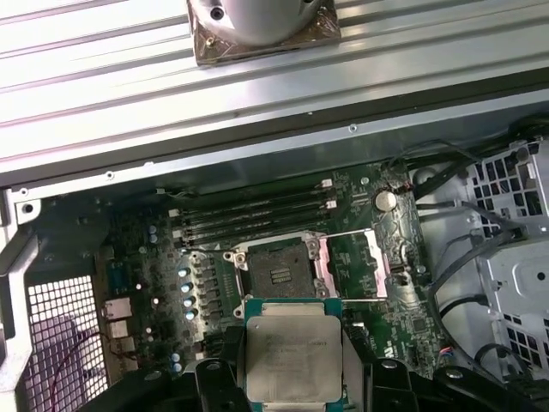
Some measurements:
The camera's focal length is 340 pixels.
Estimate the camera's range to the cpu cover at (353, 266). (Unit: centimeters) Approx. 32.9 cm.
Tell me the distance between the camera and the spot at pixel (497, 146). (Unit: centimeters) Approx. 31.4 cm.
How far off is the spot at pixel (414, 159) from the spot at pixel (182, 389) in centimeters? Approx. 31.8 cm.
